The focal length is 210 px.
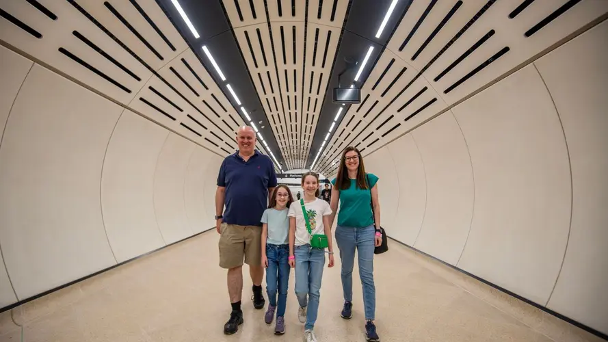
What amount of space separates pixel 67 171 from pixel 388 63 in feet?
20.1

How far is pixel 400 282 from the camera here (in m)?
3.73

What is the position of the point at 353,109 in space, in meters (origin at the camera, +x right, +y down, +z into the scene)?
(1.71, -2.13, 7.34)

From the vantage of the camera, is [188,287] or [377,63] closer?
[188,287]

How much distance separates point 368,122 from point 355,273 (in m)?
4.94

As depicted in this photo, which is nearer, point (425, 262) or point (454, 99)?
point (454, 99)

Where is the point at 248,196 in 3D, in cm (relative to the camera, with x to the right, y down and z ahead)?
(-67, 31, 256)

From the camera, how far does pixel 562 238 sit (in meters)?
2.46

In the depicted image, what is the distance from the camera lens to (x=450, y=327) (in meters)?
2.45

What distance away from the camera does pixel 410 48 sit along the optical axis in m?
3.79

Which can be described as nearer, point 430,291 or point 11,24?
point 11,24

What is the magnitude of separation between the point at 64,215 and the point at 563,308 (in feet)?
22.3

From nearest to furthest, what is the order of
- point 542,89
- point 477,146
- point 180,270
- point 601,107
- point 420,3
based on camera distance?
point 601,107 < point 542,89 < point 420,3 < point 477,146 < point 180,270

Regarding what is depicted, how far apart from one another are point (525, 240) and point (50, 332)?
586cm

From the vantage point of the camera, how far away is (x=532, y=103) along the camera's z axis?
8.82ft

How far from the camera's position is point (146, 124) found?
15.5ft

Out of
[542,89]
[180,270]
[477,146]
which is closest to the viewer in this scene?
[542,89]

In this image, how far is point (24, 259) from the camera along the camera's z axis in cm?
278

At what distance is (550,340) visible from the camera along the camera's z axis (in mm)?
2244

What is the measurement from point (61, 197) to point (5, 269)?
3.50ft

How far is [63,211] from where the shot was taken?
129 inches

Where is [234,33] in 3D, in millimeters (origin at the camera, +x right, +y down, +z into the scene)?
(-1331, -2656, 4070)

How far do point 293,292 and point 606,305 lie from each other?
344 cm
